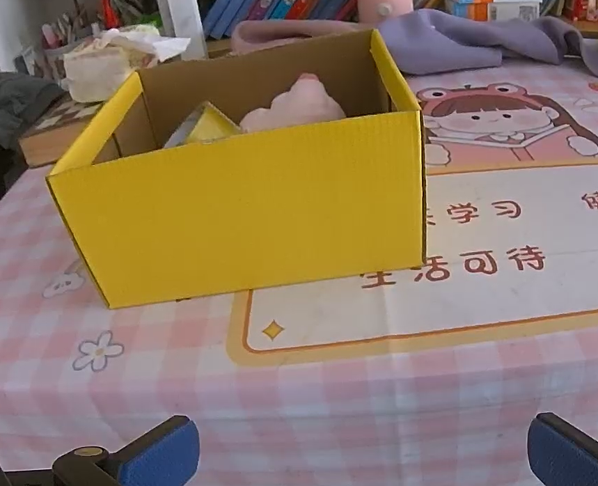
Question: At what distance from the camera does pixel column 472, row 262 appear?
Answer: around 34.9 centimetres

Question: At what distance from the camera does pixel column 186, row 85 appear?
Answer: around 48.0 centimetres

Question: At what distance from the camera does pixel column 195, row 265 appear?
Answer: around 34.7 centimetres

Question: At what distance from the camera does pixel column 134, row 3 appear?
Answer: around 88.1 centimetres

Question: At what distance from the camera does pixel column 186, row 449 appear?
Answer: around 12.0 centimetres

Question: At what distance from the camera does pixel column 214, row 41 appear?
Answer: around 81.7 centimetres

